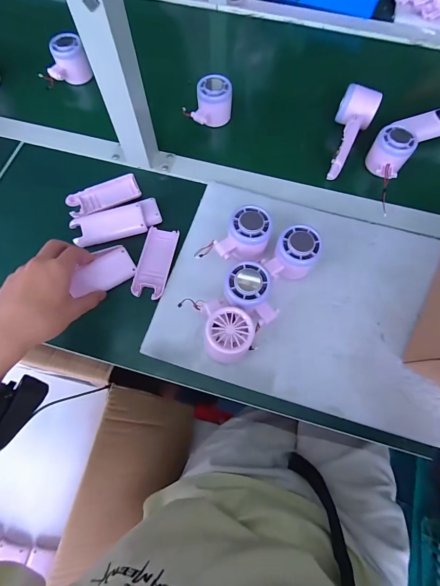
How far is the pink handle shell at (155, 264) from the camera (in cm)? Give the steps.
Endpoints: (157, 228), (137, 297)
Physical size ≈ 9.9 cm
Apparent size = √((157 − 137)² + (297 − 228)²) = 72 px
Focal length ≈ 310 px
Distance from the camera = focal length × physical size / apparent size = 310 × 9.9 / 72 = 42.6 cm
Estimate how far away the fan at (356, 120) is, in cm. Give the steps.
Endpoints: (370, 88), (326, 179)
Physical size ≈ 15.9 cm
Apparent size = √((370 − 326)² + (179 − 88)²) = 101 px
Distance from the camera = focal length × physical size / apparent size = 310 × 15.9 / 101 = 48.8 cm
